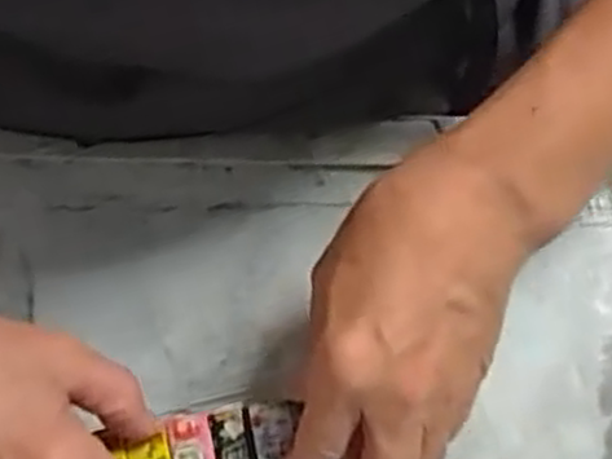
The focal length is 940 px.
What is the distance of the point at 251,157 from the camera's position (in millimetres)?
430

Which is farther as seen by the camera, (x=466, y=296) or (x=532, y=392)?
(x=532, y=392)

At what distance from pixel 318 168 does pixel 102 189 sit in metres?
0.10

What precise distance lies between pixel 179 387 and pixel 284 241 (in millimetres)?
79

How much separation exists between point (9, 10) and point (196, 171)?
136mm

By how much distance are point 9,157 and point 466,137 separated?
0.22 meters

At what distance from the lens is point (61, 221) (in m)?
0.42

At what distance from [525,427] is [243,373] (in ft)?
0.41

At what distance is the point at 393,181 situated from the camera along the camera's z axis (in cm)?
32.6

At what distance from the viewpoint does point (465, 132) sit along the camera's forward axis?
32.0 centimetres

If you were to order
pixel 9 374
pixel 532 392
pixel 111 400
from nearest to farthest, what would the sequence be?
pixel 9 374, pixel 111 400, pixel 532 392

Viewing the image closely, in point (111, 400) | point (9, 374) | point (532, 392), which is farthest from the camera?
point (532, 392)

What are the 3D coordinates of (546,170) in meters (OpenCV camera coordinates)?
(0.081, -0.020, 0.314)

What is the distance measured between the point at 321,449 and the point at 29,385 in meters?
0.10

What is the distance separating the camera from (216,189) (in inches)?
16.91

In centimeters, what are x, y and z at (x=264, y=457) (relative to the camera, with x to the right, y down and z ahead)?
(-1.7, 9.1, 37.5)

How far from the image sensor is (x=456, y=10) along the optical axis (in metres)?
0.42

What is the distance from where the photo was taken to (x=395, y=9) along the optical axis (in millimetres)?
315

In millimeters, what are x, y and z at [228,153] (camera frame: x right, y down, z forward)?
(-35, -34, 431)

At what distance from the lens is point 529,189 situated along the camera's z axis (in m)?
0.32

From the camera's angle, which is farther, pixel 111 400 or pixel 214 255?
pixel 214 255

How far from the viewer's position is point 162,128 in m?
0.43

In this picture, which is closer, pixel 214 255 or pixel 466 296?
pixel 466 296
